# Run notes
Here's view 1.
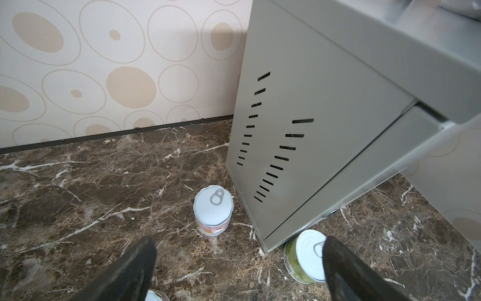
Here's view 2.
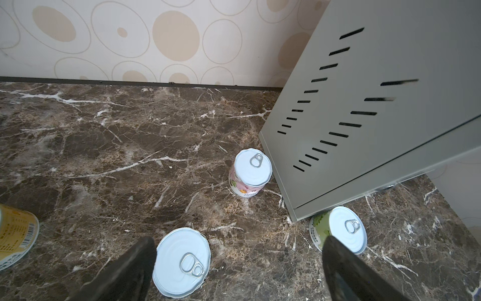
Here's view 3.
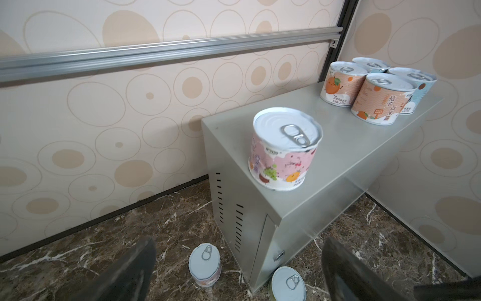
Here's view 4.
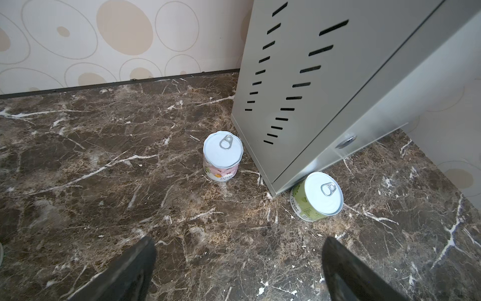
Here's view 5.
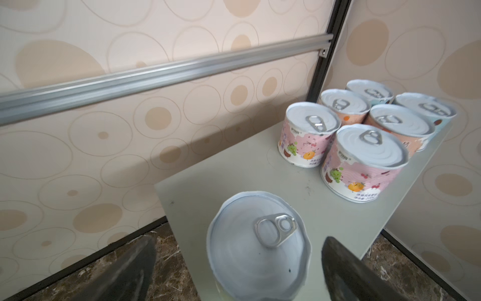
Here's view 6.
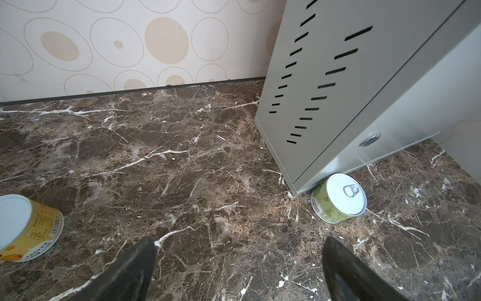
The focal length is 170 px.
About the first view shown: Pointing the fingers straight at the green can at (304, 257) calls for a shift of 12 centimeters to the right and 19 centimeters down.
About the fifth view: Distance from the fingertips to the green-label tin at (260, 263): 3 centimeters.
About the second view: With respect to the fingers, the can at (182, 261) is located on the left.
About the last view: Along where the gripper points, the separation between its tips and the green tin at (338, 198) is 17 centimeters.
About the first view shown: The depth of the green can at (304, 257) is 29 centimeters.
